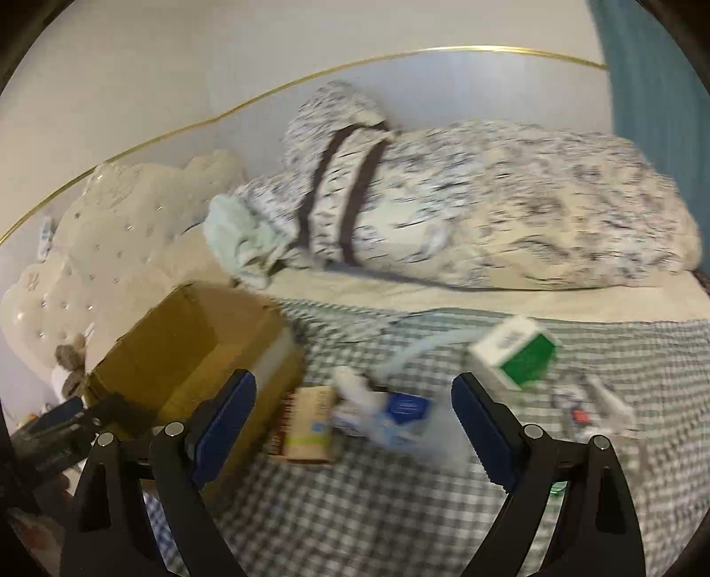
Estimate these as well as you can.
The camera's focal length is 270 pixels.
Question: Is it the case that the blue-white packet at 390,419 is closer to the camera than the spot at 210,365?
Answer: Yes

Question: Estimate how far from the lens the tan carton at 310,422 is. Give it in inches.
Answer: 12 in

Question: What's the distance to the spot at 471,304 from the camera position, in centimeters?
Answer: 45 cm

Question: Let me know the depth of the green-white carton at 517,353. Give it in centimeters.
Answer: 26 cm

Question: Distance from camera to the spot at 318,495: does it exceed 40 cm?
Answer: No

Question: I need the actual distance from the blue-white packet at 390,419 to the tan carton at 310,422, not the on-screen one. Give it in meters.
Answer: 0.09 m

